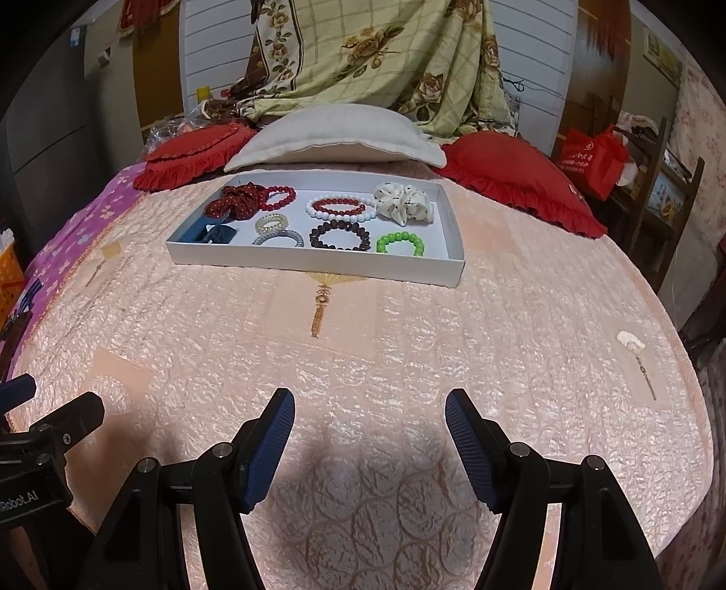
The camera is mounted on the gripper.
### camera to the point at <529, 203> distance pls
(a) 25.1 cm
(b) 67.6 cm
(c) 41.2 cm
(c) 41.2 cm

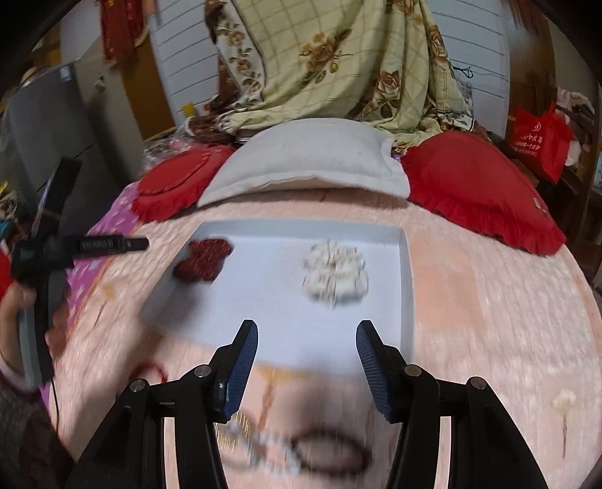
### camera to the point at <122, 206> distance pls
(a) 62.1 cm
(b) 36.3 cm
(a) 62.1 cm

